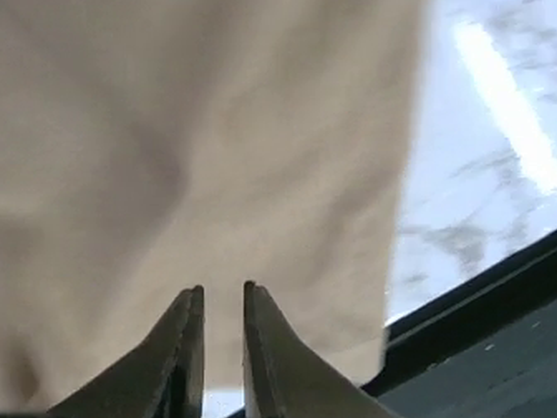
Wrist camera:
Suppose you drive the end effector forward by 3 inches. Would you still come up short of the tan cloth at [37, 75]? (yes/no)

No

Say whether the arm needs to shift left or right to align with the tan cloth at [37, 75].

left

